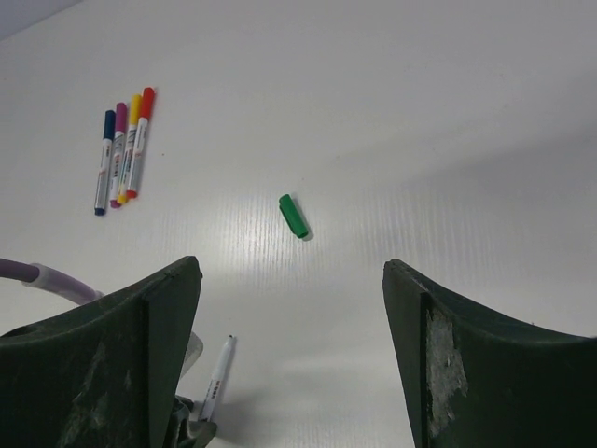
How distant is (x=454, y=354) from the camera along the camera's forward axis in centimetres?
8.0

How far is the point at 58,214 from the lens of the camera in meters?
0.468

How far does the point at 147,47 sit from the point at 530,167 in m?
0.478

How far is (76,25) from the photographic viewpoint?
576mm

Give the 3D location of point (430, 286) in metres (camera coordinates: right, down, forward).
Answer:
(0.038, 0.019, 0.110)

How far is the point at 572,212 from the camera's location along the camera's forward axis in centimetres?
25.2

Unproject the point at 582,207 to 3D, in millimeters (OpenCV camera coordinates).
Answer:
(191, -9, 250)

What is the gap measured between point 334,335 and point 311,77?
9.82 inches

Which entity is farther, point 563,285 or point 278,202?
point 278,202

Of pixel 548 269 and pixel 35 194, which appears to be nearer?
pixel 548 269

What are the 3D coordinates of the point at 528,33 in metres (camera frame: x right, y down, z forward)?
(0.182, -0.154, 0.296)

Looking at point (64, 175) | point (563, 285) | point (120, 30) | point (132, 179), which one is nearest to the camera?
point (563, 285)

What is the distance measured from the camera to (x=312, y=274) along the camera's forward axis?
313 mm

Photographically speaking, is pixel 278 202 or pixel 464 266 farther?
pixel 278 202

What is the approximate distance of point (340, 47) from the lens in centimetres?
36.5

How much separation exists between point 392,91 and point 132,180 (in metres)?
0.301

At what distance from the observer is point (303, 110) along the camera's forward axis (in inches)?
14.23

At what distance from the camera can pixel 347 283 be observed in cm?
30.0

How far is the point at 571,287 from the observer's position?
0.789ft

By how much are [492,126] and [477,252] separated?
0.334ft

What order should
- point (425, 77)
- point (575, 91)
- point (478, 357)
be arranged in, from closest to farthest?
point (478, 357) → point (575, 91) → point (425, 77)

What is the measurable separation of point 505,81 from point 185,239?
1.064ft

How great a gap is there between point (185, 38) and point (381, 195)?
0.340 metres
